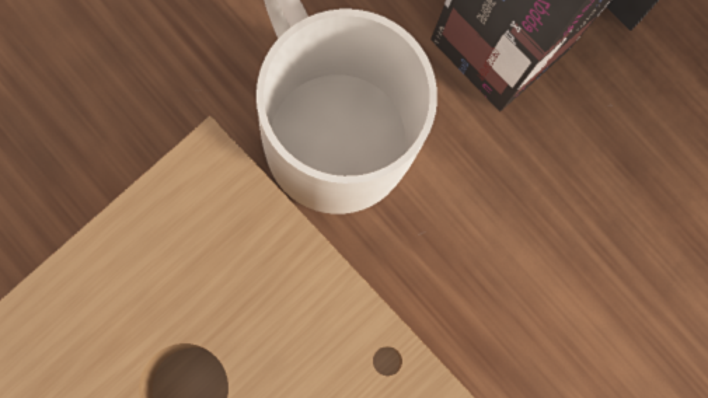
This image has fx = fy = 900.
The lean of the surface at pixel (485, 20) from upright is 0°.
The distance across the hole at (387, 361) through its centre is 0.014 m.
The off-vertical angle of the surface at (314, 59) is 1°.
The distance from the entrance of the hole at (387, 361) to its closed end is 0.009 m.
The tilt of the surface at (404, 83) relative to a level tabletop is 89°.
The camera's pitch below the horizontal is 77°.
